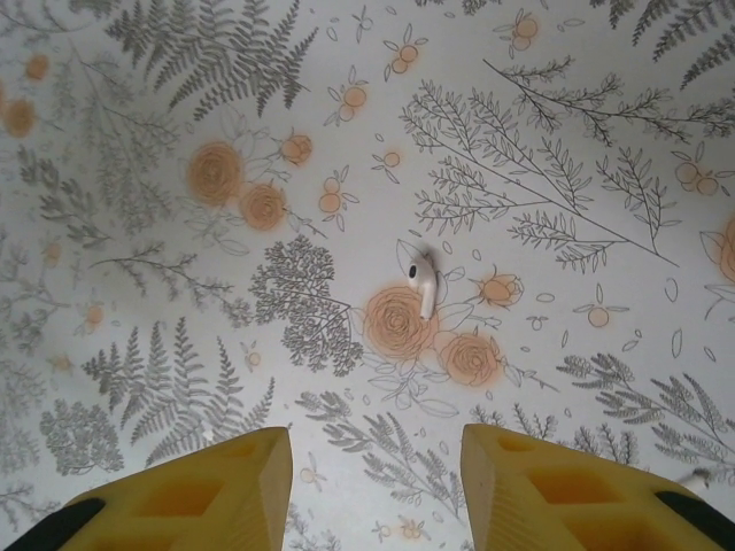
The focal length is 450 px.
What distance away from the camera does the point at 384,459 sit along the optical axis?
0.243 meters

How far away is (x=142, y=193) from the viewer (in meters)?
0.293

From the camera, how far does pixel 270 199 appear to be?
10.48 inches

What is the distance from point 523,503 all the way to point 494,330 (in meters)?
0.173

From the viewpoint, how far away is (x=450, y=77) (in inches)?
9.37

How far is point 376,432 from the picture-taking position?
24.5 cm

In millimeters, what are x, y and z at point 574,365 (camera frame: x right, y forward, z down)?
(99, 218, 44)

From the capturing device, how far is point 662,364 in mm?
207

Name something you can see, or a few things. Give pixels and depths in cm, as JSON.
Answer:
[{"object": "tiny white plastic earbud", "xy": [425, 284], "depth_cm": 23.6}]

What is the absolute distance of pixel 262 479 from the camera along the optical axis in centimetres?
7.2

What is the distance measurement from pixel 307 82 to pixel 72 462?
297 mm

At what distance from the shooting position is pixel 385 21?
0.817 feet

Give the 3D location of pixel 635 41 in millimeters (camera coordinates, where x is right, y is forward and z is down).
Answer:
(127, 213, -112)

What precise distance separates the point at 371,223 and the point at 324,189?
35mm

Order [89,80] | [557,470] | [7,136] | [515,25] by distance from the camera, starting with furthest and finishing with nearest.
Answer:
[7,136]
[89,80]
[515,25]
[557,470]

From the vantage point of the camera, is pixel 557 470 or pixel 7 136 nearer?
pixel 557 470

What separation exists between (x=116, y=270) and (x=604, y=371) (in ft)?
0.980

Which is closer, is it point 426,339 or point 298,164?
point 426,339
